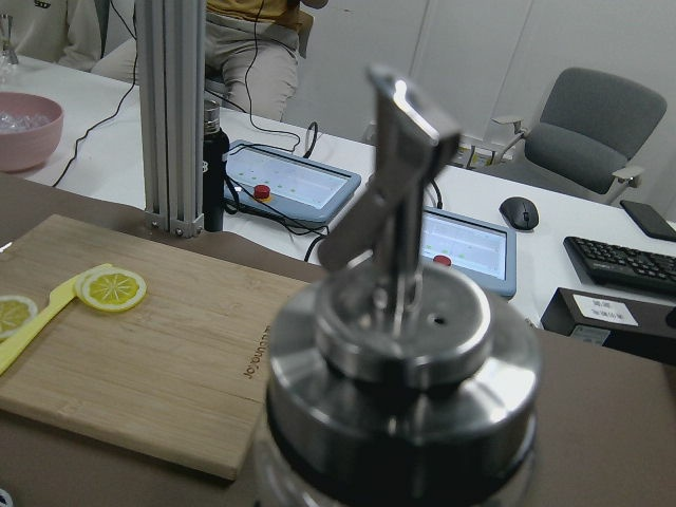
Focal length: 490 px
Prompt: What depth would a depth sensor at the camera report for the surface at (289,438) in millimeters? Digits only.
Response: 184

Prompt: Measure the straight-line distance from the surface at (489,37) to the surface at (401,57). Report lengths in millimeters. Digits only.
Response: 392

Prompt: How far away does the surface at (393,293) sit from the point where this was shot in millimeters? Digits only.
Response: 178

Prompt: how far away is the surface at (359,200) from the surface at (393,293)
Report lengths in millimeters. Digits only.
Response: 36

